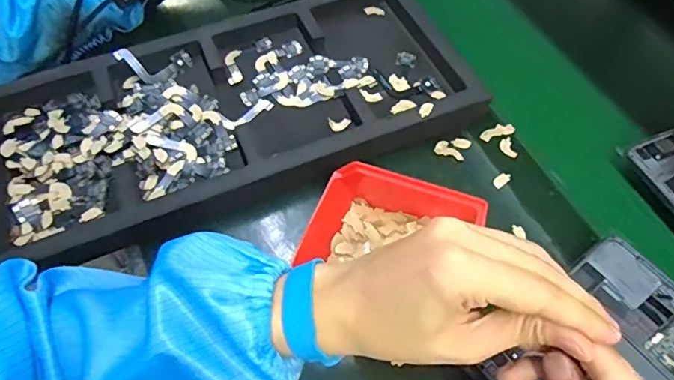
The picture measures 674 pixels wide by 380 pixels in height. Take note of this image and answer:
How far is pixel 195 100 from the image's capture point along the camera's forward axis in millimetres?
526

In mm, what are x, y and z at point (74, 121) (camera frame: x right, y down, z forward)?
(-271, -71, 511)

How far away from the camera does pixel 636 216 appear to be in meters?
0.480

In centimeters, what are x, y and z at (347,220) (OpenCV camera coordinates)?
(1.0, 2.7, 45.0)

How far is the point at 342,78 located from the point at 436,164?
0.140 metres

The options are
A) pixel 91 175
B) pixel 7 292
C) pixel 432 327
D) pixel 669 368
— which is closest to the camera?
pixel 432 327

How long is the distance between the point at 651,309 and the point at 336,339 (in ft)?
0.884

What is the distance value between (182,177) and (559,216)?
0.358 meters

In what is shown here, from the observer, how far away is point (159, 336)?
0.277 metres

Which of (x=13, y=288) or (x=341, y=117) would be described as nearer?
(x=13, y=288)

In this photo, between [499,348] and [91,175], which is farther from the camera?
[91,175]

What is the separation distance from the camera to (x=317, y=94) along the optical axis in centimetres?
53.2

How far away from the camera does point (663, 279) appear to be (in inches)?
15.75

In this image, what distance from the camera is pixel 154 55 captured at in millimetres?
541

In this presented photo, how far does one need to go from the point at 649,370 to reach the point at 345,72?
1.260 ft

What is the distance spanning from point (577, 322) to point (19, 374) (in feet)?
0.989

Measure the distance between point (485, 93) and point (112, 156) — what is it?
0.374 meters

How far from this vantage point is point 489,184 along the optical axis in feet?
1.596

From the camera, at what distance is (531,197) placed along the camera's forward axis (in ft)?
1.568

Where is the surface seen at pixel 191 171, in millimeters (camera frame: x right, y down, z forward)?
(-141, -18, 480)

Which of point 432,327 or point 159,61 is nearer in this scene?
point 432,327

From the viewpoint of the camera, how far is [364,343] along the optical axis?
0.270m

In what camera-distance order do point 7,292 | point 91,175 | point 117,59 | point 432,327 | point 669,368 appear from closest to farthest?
1. point 432,327
2. point 7,292
3. point 669,368
4. point 91,175
5. point 117,59
